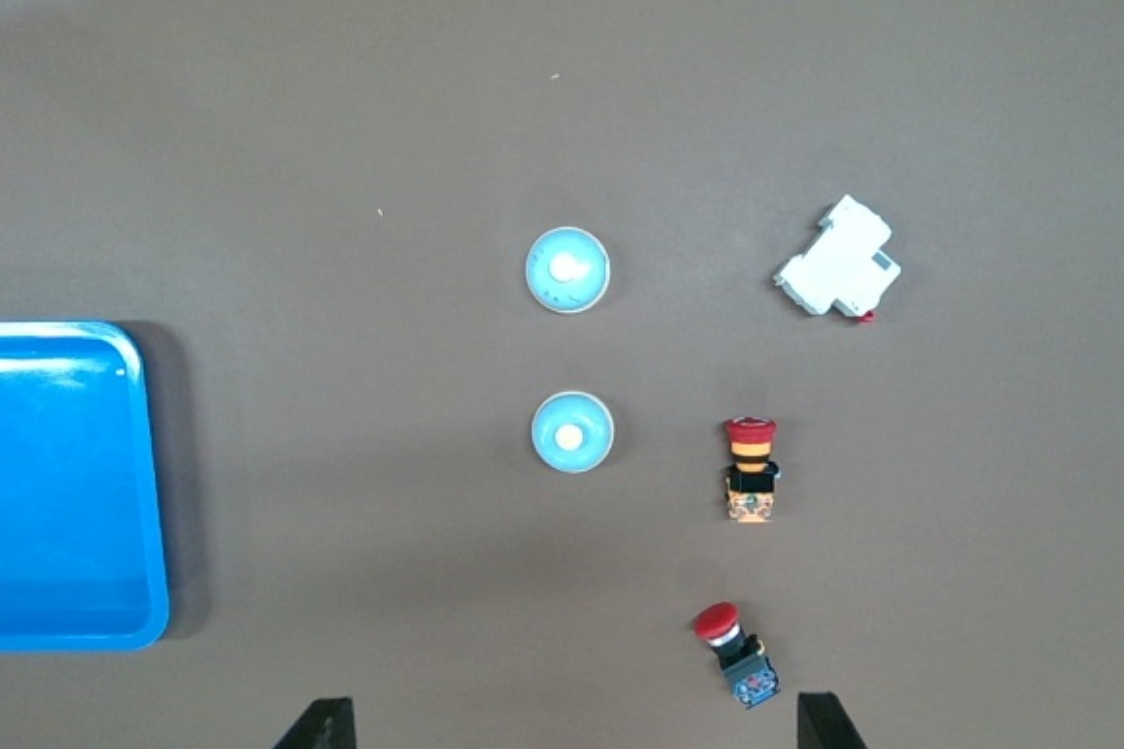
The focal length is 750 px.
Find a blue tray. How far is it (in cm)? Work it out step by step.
Pixel: (84, 583)
Opposite edges: (84, 323), (84, 649)
Apparent size = 649 - 323 = 326 px
Physical size ≈ 26.3 cm
Distance from the camera = focal length × physical size / apparent size = 750 × 26.3 / 326 = 60.5 cm
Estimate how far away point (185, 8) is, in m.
0.558
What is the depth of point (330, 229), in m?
0.579
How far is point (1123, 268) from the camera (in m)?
0.561
